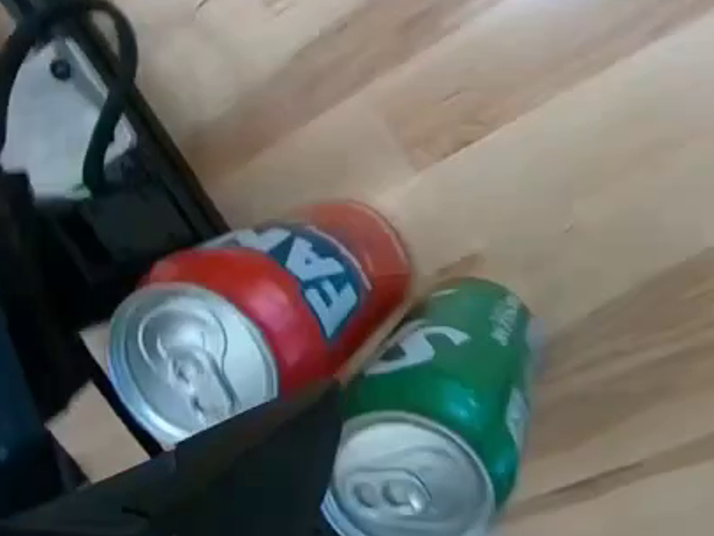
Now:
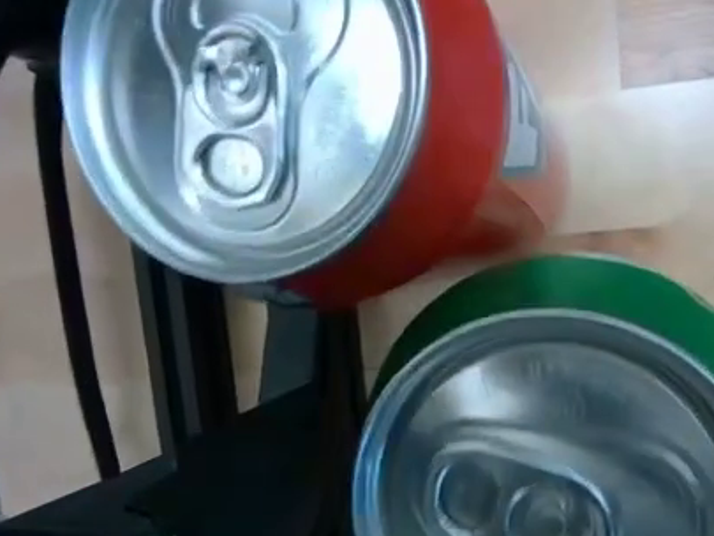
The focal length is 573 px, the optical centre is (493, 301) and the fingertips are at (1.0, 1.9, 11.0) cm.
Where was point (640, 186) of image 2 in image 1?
[456, 229]
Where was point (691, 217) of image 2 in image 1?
[495, 239]
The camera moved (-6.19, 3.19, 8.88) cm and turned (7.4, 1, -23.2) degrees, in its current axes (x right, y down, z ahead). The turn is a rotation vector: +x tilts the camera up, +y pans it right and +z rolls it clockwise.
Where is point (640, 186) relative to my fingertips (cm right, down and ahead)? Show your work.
Match in image 1: (456, 229)
Lens distortion: small
With the camera's turn undone = (456, 229) rotated by (-7.4, -1, 23.2) degrees = (463, 291)
Parallax in x = 463 - 640 = -177 px
Pixels from centre = 463 - 493 = -30 px
Depth = (focal length * move right - pixels from centre * move ahead) / parallax = (573 * (-6.19) - (-30) * 8.88) / (-177) = (-3546.87 - (-266.4)) / (-177) = -3280.47 / (-177) = 18.5 cm
Right of the camera = (x - centre x) * depth / focal length = (640 - 493) * 18.5 / 573 = 4.7 cm
Down from the camera = (y - centre y) * depth / focal length = (186 - 301) * 18.5 / 573 = -3.7 cm
Offset = (right, down, depth) - fingertips = (4.7, -3.7, 18.5) - (1.0, 1.9, 11.0) = (3.7, -5.6, 7.5) cm
Is that point where the fingertips would close? no
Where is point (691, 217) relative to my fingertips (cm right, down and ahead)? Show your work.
Match in image 1: (495, 239)
Lens distortion: small
With the camera's turn undone = (495, 239) rotated by (-7.4, -1, 23.2) degrees = (495, 315)
Parallax in x = 495 - 691 = -196 px
Pixels from centre = 495 - 493 = 2 px
Depth = (focal length * move right - pixels from centre * move ahead) / parallax = (573 * (-6.19) - 2 * 8.88) / (-196) = (-3546.87 - 17.76) / (-196) = -3564.63 / (-196) = 18.2 cm
Right of the camera = (x - centre x) * depth / focal length = (691 - 493) * 18.2 / 573 = 6.3 cm
Down from the camera = (y - centre y) * depth / focal length = (217 - 301) * 18.2 / 573 = -2.7 cm
Offset = (right, down, depth) - fingertips = (6.3, -2.7, 18.2) - (1.0, 1.9, 11.0) = (5.3, -4.6, 7.2) cm
Is that point where the fingertips would close? no
